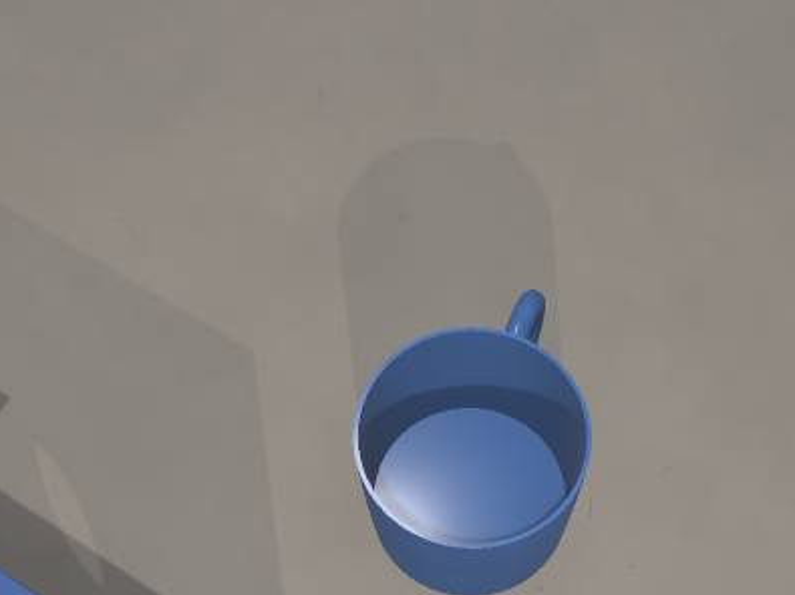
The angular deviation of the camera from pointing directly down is 29°.
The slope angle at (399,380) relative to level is 89°.
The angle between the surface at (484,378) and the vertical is 2°.
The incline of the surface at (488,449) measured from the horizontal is 0°.
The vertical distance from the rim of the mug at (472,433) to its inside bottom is 6.9 cm.
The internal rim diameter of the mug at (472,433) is 8.2 cm.
